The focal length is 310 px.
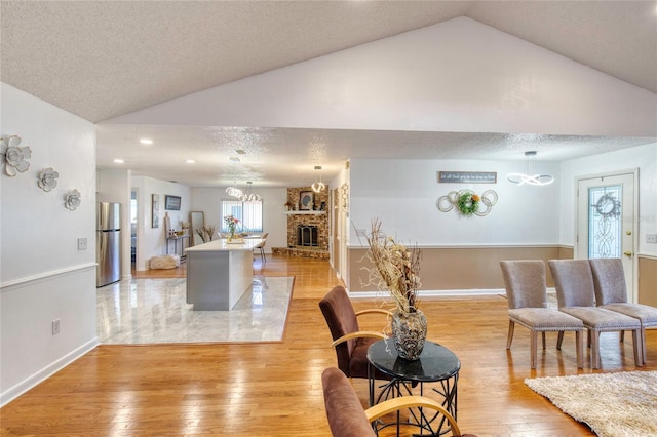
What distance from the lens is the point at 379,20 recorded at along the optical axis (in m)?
3.13

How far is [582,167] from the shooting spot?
5.21 metres

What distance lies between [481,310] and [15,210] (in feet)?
17.8

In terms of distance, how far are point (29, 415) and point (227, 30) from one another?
10.6ft

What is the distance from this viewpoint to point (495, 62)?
3611mm

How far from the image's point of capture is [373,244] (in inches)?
75.5

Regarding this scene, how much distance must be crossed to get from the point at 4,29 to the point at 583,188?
7197 mm

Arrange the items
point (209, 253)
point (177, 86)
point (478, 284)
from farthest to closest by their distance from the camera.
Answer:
point (478, 284)
point (209, 253)
point (177, 86)

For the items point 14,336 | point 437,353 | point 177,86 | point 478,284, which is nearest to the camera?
point 437,353

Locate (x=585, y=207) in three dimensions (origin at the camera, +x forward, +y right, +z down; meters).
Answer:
(5.18, 4.34, -0.18)

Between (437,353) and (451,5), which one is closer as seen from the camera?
(437,353)

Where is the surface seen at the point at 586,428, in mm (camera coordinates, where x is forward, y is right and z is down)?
(2062, 1733, 1409)

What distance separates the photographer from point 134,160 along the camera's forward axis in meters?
5.38

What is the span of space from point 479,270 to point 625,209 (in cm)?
219

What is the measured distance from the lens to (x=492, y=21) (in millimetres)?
3508

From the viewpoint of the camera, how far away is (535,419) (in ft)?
7.09

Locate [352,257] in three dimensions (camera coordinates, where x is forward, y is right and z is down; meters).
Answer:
(5.33, 0.42, 0.69)

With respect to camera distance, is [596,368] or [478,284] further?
[478,284]

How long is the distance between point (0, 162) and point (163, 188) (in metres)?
6.51

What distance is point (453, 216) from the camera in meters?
5.46

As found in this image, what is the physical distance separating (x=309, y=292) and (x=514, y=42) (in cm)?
471

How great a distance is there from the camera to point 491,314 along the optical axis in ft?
14.4
